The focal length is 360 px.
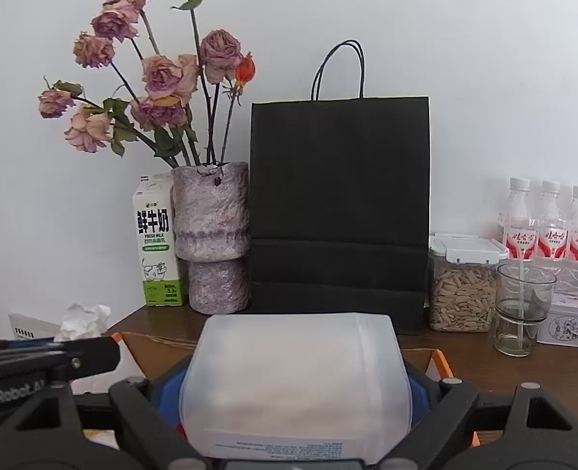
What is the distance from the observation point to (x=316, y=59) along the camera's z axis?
55.5cm

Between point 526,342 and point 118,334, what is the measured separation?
0.503 metres

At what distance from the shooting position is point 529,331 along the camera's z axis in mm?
387

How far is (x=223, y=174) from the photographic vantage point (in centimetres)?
51.7

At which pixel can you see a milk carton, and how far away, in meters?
(156, 246), 0.597 meters

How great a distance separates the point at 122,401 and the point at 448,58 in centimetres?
61.2

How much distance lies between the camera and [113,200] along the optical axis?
724 millimetres

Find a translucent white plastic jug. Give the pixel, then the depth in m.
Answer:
(294, 387), 0.108 m

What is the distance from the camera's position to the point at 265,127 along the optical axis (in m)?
0.503

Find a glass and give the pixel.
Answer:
(522, 309)

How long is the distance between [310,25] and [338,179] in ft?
0.966

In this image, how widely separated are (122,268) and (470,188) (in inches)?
28.24

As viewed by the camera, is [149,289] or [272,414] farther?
[149,289]

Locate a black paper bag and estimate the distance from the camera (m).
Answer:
[340, 212], 0.488 m

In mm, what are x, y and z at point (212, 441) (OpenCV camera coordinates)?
(-25, 66, 102)

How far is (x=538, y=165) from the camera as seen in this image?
1.585 feet

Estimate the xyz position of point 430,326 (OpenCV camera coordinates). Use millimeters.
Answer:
(208, 130, 488)

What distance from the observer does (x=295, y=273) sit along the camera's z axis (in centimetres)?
51.7

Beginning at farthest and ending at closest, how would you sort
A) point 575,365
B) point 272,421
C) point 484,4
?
1. point 484,4
2. point 575,365
3. point 272,421

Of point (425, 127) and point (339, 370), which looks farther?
point (425, 127)

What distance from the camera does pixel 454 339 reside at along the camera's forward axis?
45.5cm

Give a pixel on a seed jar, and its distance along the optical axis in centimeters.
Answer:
[461, 290], 45.8 centimeters
